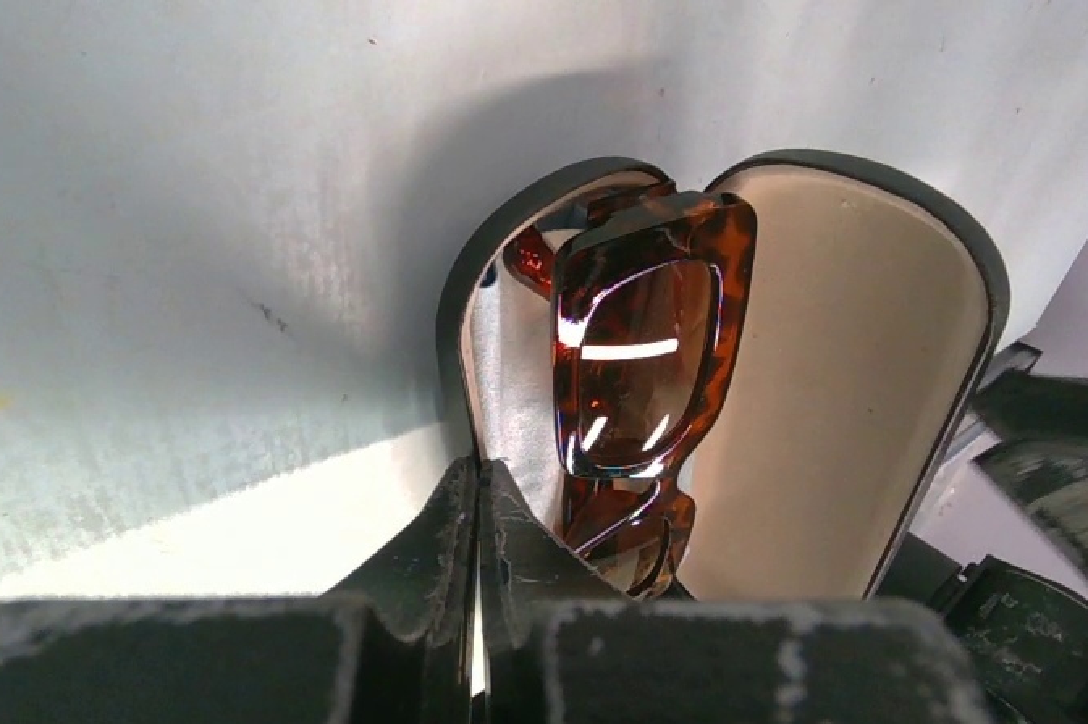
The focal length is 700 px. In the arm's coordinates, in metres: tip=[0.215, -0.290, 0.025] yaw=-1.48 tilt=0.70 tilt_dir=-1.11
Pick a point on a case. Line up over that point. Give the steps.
Case: pixel (878, 303)
Spot straight below the gripper: (429, 430)
Offset right in the picture ≈ 0.067 m
Offset up in the picture ≈ 0.037 m
Picture right, in the arm's axes = (cos(yaw), sin(yaw)) = (cos(-1.48), sin(-1.48)) = (0.091, -0.996)
Picture up, in the arm's axes = (-sin(yaw), cos(yaw)) = (0.996, 0.091)
Move = offset right * picture right + offset up * picture up = 0.067 * (0.091, -0.996) + 0.037 * (0.996, 0.091) = (0.043, -0.063) m
Target = tip + move = (0.215, -0.290) + (0.043, -0.063) = (0.258, -0.353) m
Distance to move = sqrt(0.043^2 + (-0.063)^2) = 0.076 m
Lined up to begin with (within 0.02 m)? 0.076 >= 0.02, so no
